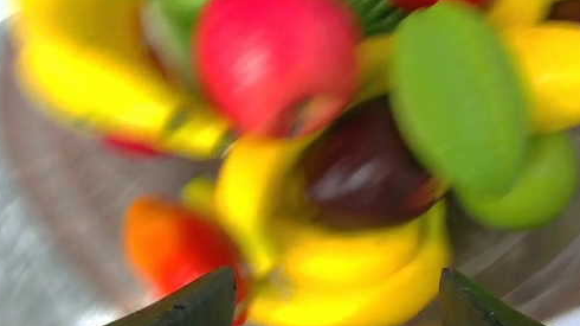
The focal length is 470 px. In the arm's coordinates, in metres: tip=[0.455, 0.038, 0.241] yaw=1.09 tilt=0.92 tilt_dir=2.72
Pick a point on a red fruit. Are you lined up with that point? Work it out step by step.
Red fruit: at (277, 36)
Where the gripper would land if it went straight down: (362, 261)
Offset right in the picture ≈ -0.029 m
Offset up in the picture ≈ 0.099 m
Picture right, in the arm's axes = (cos(yaw), sin(yaw)) = (cos(1.09), sin(1.09)) = (0.462, 0.887)
Picture up, in the arm's axes = (-sin(yaw), cos(yaw)) = (-0.887, 0.462)
Move = offset right × picture right + offset up × picture up = -0.029 × (0.462, 0.887) + 0.099 × (-0.887, 0.462) = (-0.101, 0.020) m
Goal = tip + move = (0.455, 0.038) + (-0.101, 0.020) = (0.354, 0.058) m
Distance to move = √((-0.101)² + 0.020²) = 0.103 m
Lined up (within 0.02 m)? 0.103 ≥ 0.02, so no
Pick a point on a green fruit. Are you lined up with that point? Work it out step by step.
Green fruit: at (458, 101)
Where the gripper would land if it went straight down: (362, 261)
Offset right in the picture ≈ 0.049 m
Offset up in the picture ≈ 0.076 m
Picture right, in the arm's axes = (cos(yaw), sin(yaw)) = (cos(1.09), sin(1.09)) = (0.462, 0.887)
Picture up, in the arm's axes = (-sin(yaw), cos(yaw)) = (-0.887, 0.462)
Move = offset right × picture right + offset up × picture up = 0.049 × (0.462, 0.887) + 0.076 × (-0.887, 0.462) = (-0.045, 0.079) m
Goal = tip + move = (0.455, 0.038) + (-0.045, 0.079) = (0.410, 0.117) m
Distance to move = √((-0.045)² + 0.079²) = 0.091 m
Lined up (within 0.02 m)? 0.091 ≥ 0.02, so no
